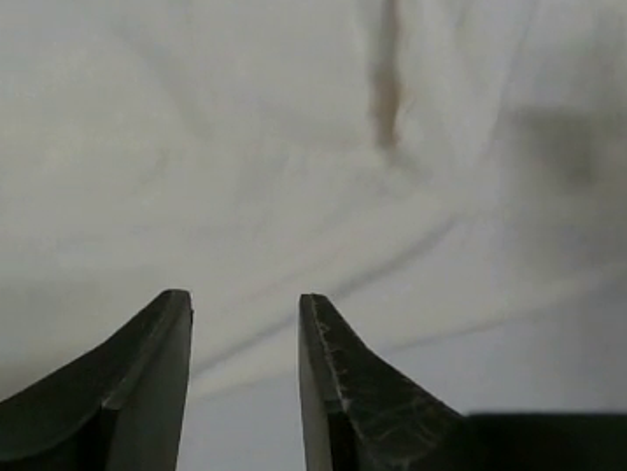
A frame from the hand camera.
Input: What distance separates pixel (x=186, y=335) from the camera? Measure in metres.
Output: 0.138
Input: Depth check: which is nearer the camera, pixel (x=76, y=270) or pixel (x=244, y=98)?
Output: pixel (x=76, y=270)
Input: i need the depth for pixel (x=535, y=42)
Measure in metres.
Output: 0.366
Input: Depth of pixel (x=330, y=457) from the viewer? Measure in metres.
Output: 0.070
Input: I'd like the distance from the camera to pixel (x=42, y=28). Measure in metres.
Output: 0.203
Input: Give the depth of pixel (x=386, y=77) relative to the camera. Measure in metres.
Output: 0.297
